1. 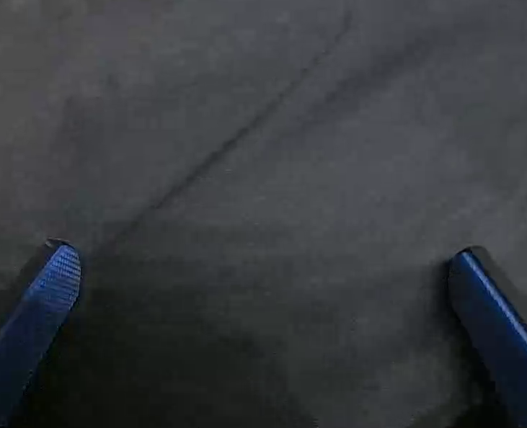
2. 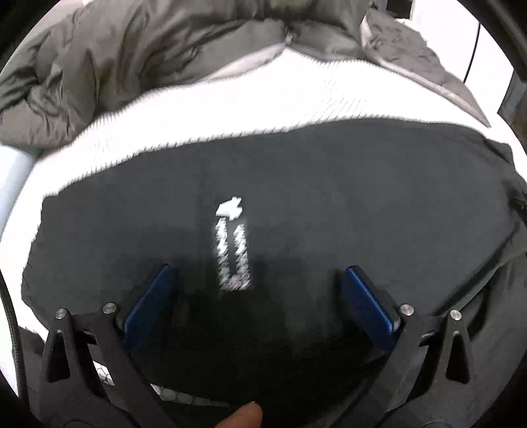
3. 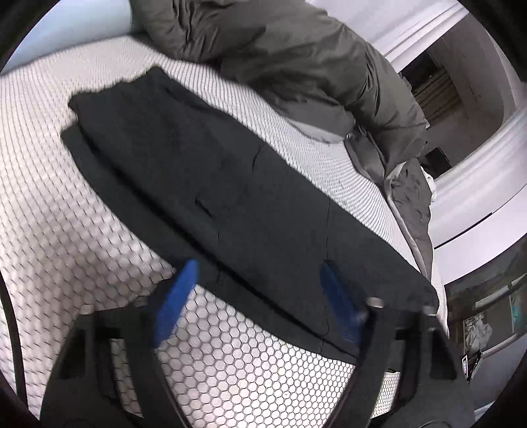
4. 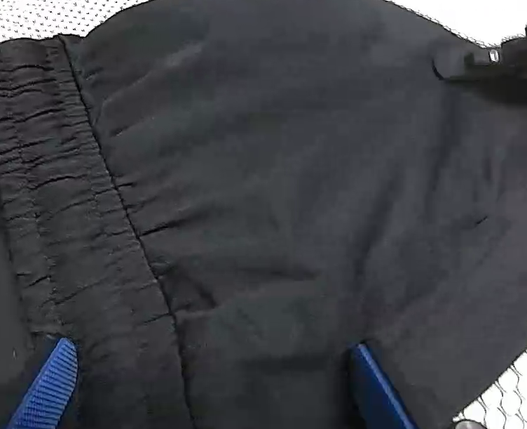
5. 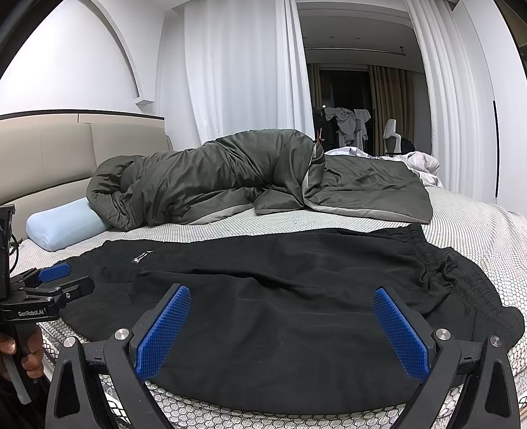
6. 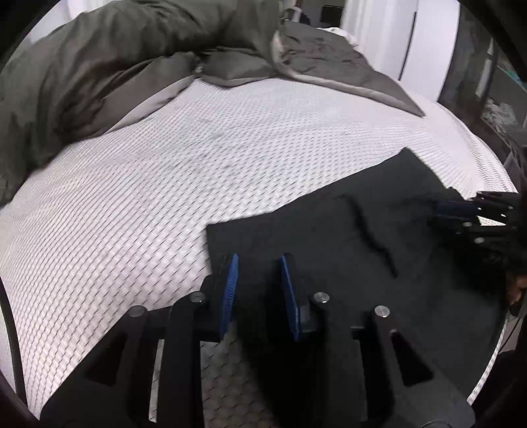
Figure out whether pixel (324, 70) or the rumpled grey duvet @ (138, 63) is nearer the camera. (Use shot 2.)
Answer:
the rumpled grey duvet @ (138, 63)
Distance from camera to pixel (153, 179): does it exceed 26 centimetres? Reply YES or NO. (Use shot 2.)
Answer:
NO
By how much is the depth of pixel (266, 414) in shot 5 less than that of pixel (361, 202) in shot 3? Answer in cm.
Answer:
35.0 centimetres
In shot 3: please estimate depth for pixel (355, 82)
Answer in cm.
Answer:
50.0 centimetres
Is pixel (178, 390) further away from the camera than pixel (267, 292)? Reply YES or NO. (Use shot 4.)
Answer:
NO
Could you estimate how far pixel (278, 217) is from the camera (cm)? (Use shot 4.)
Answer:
16.8 centimetres
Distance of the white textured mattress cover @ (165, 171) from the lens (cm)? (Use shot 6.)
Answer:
24.6 centimetres
